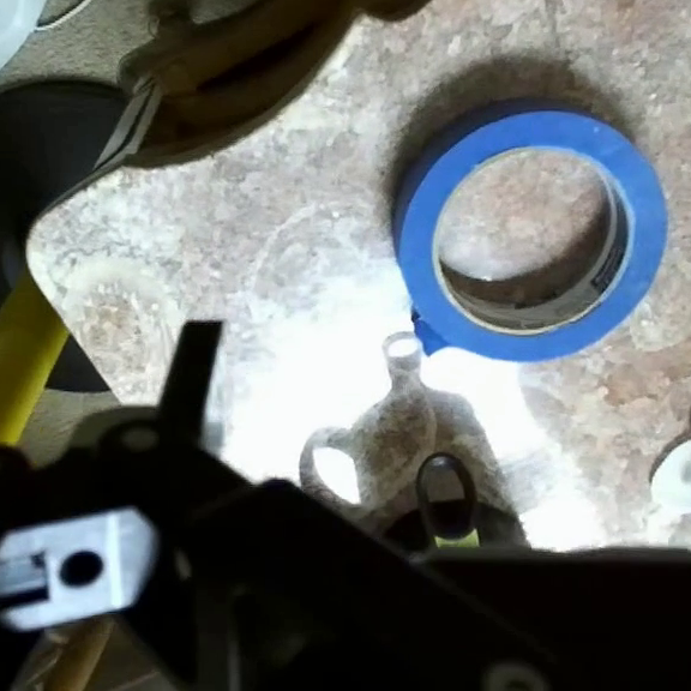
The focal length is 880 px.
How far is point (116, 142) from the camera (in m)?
0.478
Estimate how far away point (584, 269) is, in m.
0.386
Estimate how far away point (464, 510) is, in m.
0.393
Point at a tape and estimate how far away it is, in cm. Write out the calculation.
Position in the image: (516, 332)
Opposite edges: (394, 230), (666, 230)
Span in the image = 666 - 394 = 272 px
Physical span ≈ 10.9 cm
Distance from the camera = focal length × physical span / span in the image = 880 × 10.9 / 272 = 35.3 cm
